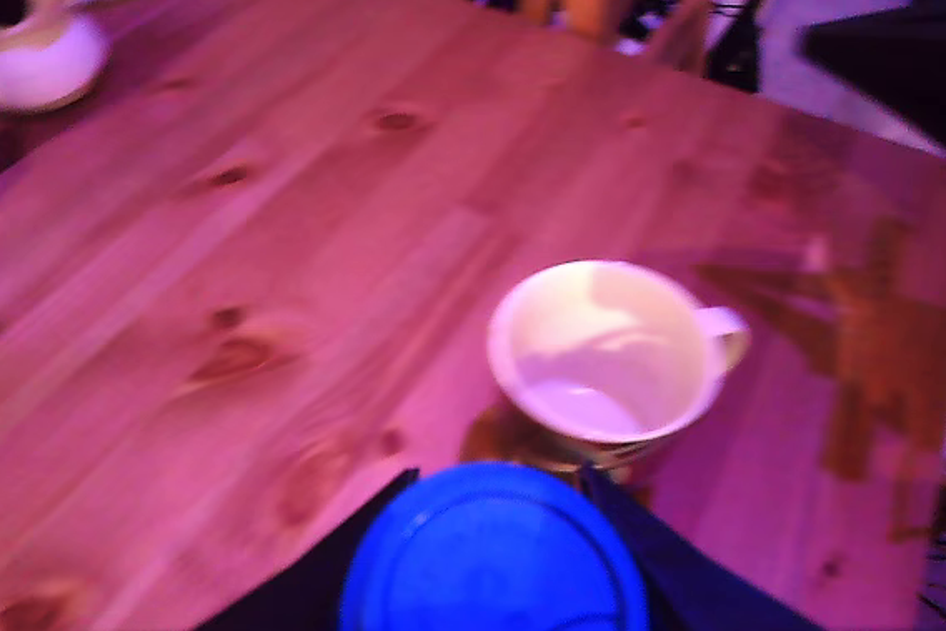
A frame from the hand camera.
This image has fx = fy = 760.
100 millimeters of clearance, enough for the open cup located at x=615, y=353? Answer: Yes
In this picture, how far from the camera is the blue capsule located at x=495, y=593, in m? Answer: Looks like 0.080 meters.
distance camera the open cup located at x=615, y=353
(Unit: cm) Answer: Roughly 32.3 centimeters.
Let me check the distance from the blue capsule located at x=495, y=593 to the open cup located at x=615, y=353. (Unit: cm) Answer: It comes to 25.2 centimeters.
